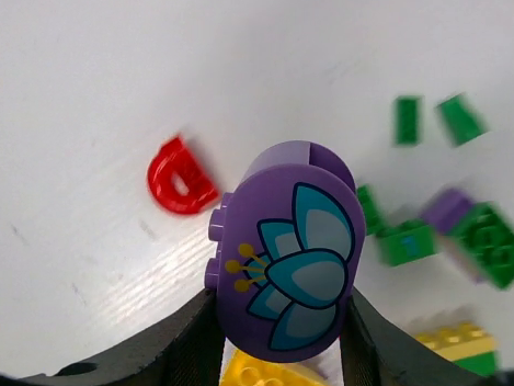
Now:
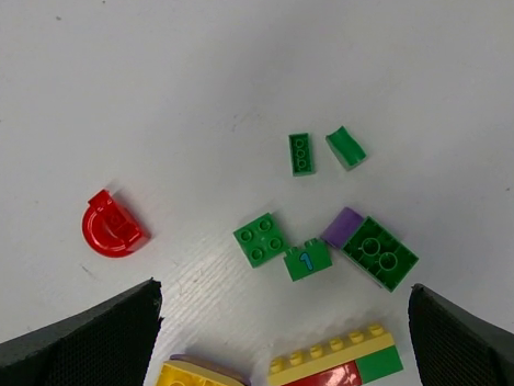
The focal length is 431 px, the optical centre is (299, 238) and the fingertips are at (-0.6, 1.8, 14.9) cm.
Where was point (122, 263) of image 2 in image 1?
[186, 223]
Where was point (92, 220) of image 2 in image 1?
[160, 170]
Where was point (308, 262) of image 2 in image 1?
[409, 247]
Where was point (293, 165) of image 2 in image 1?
[397, 132]
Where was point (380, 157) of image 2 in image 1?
[499, 133]
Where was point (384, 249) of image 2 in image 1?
[498, 242]
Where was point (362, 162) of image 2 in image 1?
[476, 138]
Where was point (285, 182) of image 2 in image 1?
[383, 150]
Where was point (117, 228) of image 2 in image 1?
[189, 183]
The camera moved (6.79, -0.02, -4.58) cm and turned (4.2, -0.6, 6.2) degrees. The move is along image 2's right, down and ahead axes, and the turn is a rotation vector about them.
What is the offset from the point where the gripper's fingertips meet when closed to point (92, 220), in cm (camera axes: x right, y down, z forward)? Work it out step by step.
In image 1: (160, 170)
Lens distortion: small
Corrected for the turn = (160, 170) rotated by (-4.2, 0.6, -6.2) degrees = (161, 217)
Shift in x = 161 − 92 = 69 px
Pixels from centre = 161 − 299 = -138 px
Depth = (focal length × move right − pixels from centre × move ahead) / shift = (431 × 6.79 − (-138) × (-4.58)) / 69 = (2926.49 − 632.04) / 69 = 2294.45 / 69 = 33.3 cm
Right of the camera ≈ -16.2 cm
Down from the camera ≈ -1.4 cm
From the fingertips = (right, down, depth) − fingertips = (-16.2, -1.4, 33.3) − (-0.6, 1.8, 14.9) = (-15.6, -3.2, 18.4) cm
Between the fingers? no
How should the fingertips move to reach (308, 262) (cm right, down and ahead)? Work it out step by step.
In image 1: (409, 247)
Lens distortion: small
Corrected for the turn = (409, 247) rotated by (-4.2, 0.6, -6.2) degrees = (416, 266)
Shift in x = 416 − 308 = 108 px
Pixels from centre = 416 − 299 = 117 px
Depth = (focal length × move right − pixels from centre × move ahead) / shift = (431 × 6.79 − 117 × (-4.58)) / 108 = (2926.49 − (-535.86)) / 108 = 3462.35 / 108 = 32.1 cm
Right of the camera = (x − centre x) × depth / focal length = (308 − 299) × 32.1 / 431 = 0.7 cm
Down from the camera = (y − centre y) × depth / focal length = (262 − 238) × 32.1 / 431 = 1.8 cm
From the fingertips = (right, down, depth) − fingertips = (0.7, 1.8, 32.1) − (-0.6, 1.8, 14.9) = (1.3, 0.0, 17.2) cm
Between the fingers? no
